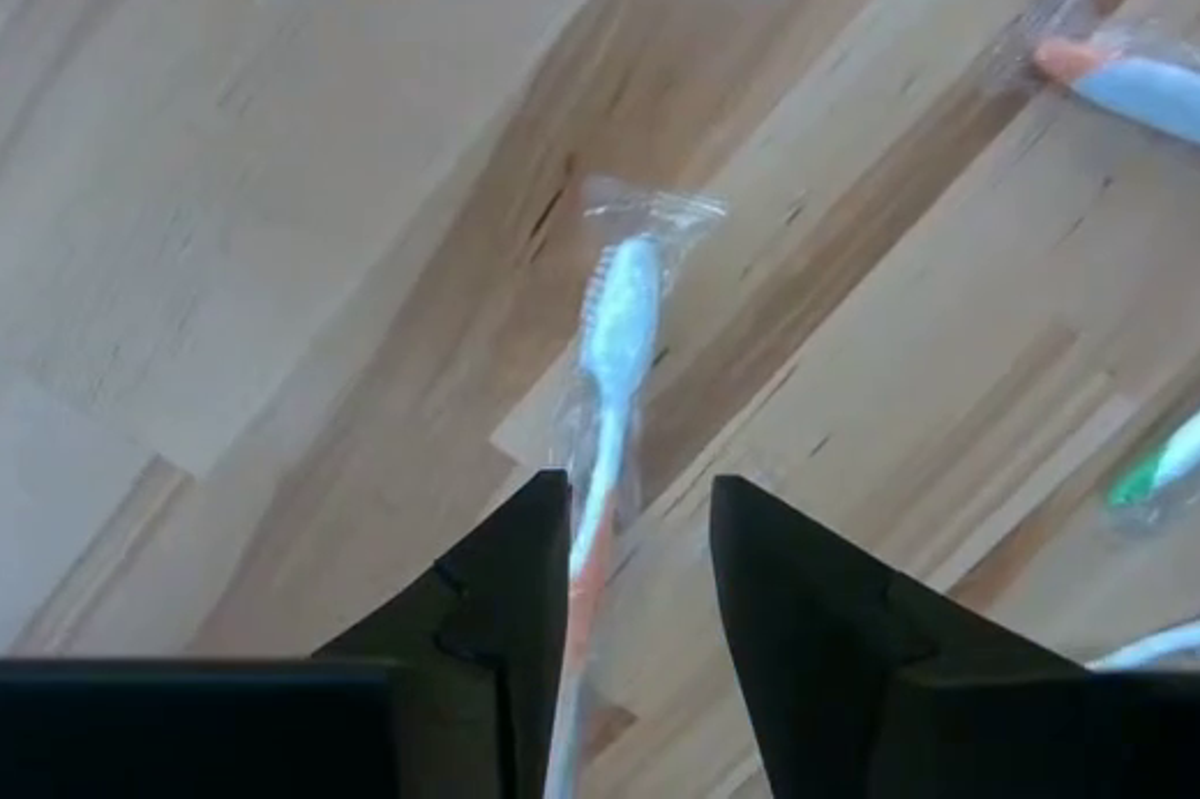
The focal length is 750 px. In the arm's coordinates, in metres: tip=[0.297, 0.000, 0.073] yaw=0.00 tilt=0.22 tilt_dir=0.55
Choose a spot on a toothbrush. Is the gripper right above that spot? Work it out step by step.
Toothbrush: at (1180, 102)
Spot straight below the gripper: (561, 406)
Error right in the image ≈ 0.138 m
Error up in the image ≈ 0.068 m
Image right, in the arm's axes = (cos(yaw), sin(yaw)) = (cos(0.00), sin(0.00)) = (1.000, 0.000)
Image up, in the arm's axes = (-sin(yaw), cos(yaw)) = (0.000, 1.000)
Move = error right × image right + error up × image up = 0.138 × (1.000, 0.000) + 0.068 × (0.000, 1.000) = (0.138, 0.068) m
Target = tip + move = (0.297, 0.000) + (0.138, 0.068) = (0.435, 0.068) m
Distance to move = √(0.138² + 0.068²) = 0.154 m
Lined up (within 0.02 m)? 0.154 ≥ 0.02, so no
